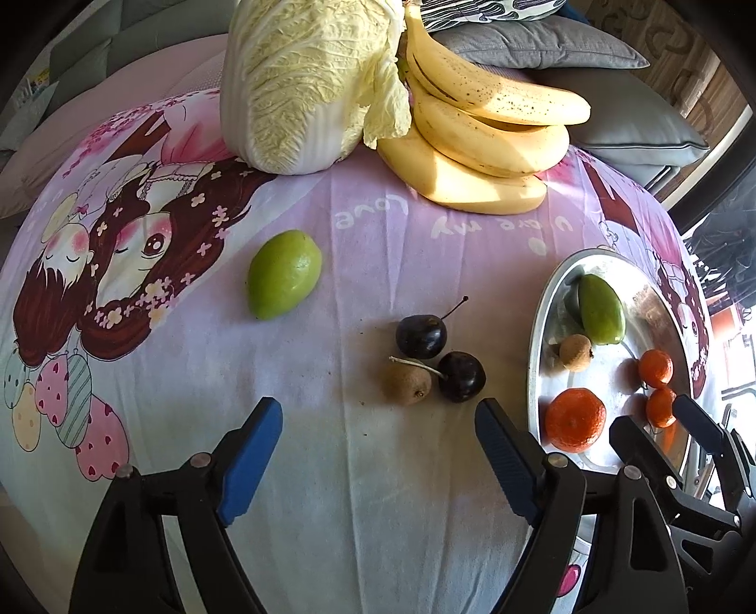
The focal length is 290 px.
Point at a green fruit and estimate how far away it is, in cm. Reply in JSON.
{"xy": [285, 274], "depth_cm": 14.4}
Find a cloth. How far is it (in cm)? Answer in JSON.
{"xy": [359, 520], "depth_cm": 12.9}
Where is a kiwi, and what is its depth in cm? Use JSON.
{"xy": [408, 385], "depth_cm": 14.0}
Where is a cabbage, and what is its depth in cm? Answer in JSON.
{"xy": [307, 81], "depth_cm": 10.6}
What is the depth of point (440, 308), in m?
0.17
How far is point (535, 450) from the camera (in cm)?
7.4
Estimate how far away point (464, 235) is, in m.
0.20
